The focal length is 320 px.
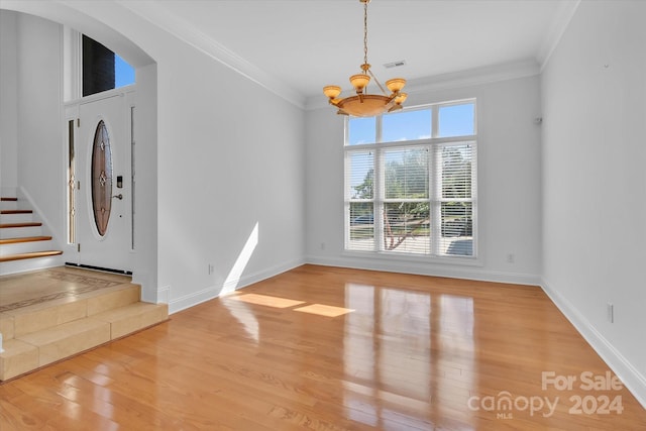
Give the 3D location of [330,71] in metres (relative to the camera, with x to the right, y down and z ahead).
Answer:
(0.12, -2.21, 4.93)

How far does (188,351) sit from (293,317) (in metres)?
1.12

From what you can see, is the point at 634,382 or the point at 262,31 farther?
the point at 262,31

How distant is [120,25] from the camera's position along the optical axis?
9.73ft

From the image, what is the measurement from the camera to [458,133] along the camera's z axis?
5129 millimetres

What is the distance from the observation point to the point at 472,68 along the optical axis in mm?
4844

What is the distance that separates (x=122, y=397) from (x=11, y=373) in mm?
898

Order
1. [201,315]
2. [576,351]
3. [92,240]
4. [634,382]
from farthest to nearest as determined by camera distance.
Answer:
1. [92,240]
2. [201,315]
3. [576,351]
4. [634,382]

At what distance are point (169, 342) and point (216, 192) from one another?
1.97m

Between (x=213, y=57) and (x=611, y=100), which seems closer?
(x=611, y=100)

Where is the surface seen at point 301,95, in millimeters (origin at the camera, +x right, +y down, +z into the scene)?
(-407, -2255, 6035)

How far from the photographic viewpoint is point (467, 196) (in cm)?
508

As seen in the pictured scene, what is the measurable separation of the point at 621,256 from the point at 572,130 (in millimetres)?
1520

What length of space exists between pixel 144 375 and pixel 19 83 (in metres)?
5.63

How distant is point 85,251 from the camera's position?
4258 mm

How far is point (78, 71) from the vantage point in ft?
14.8

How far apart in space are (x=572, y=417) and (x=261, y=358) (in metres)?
1.98

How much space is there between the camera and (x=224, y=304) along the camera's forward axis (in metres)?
3.87

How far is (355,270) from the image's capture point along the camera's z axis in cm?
578

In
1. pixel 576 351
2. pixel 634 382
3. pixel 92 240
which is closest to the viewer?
pixel 634 382

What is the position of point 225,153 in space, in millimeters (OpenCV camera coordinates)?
(-1304, -824, 4305)

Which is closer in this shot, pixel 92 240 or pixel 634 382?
pixel 634 382

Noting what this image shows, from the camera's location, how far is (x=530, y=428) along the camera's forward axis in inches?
66.1
